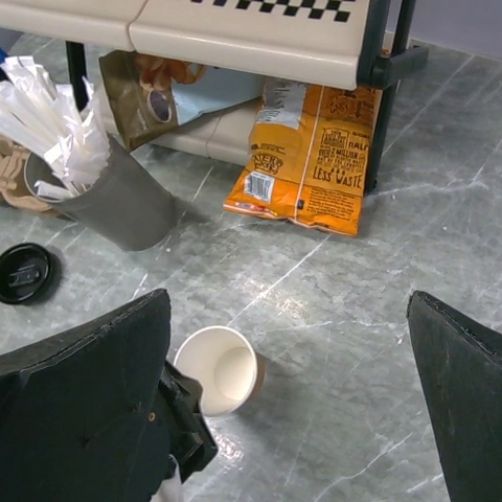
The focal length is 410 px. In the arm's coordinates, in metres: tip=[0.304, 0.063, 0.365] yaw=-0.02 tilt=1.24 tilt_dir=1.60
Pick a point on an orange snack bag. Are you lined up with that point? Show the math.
Orange snack bag: at (302, 177)
Spot straight below the gripper: (352, 370)
Gap right in the image ~ -0.049 m
Gap up in the image ~ 0.225 m
Image right, in the arm's axes = (cos(yaw), sin(yaw)) = (cos(-0.02), sin(-0.02)) = (1.000, -0.020)
Image up, in the arm's axes = (-sin(yaw), cos(yaw)) = (0.020, 1.000)
Move = gap right * image right + gap up * image up = -0.049 * (1.000, -0.020) + 0.225 * (0.020, 1.000) = (-0.044, 0.226) m
Goal = tip + move = (0.304, 0.063) + (-0.044, 0.226) = (0.260, 0.289) m
Length of the move = sqrt((-0.044)**2 + 0.226**2) = 0.230 m
Lined up (within 0.02 m)? 0.230 >= 0.02, so no
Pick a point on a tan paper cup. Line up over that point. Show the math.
Tan paper cup: at (217, 356)
Spot straight below the gripper: (352, 370)
Gap right in the image ~ -0.163 m
Gap up in the image ~ 0.019 m
Image right, in the arm's axes = (cos(yaw), sin(yaw)) = (cos(-0.02), sin(-0.02)) = (1.000, -0.020)
Image up, in the arm's axes = (-sin(yaw), cos(yaw)) = (0.020, 1.000)
Move = gap right * image right + gap up * image up = -0.163 * (1.000, -0.020) + 0.019 * (0.020, 1.000) = (-0.163, 0.022) m
Goal = tip + move = (0.304, 0.063) + (-0.163, 0.022) = (0.141, 0.085) m
Length of the move = sqrt((-0.163)**2 + 0.022**2) = 0.164 m
Already lined up (within 0.02 m)? 0.164 >= 0.02, so no
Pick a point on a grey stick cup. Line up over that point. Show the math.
Grey stick cup: at (128, 208)
Spot straight below the gripper: (352, 370)
Gap right in the image ~ -0.257 m
Gap up in the image ~ 0.184 m
Image right, in the arm's axes = (cos(yaw), sin(yaw)) = (cos(-0.02), sin(-0.02)) = (1.000, -0.020)
Image up, in the arm's axes = (-sin(yaw), cos(yaw)) = (0.020, 1.000)
Move = gap right * image right + gap up * image up = -0.257 * (1.000, -0.020) + 0.184 * (0.020, 1.000) = (-0.253, 0.189) m
Goal = tip + move = (0.304, 0.063) + (-0.253, 0.189) = (0.051, 0.252) m
Length of the move = sqrt((-0.253)**2 + 0.189**2) = 0.316 m
Already lined up (within 0.02 m)? 0.316 >= 0.02, so no
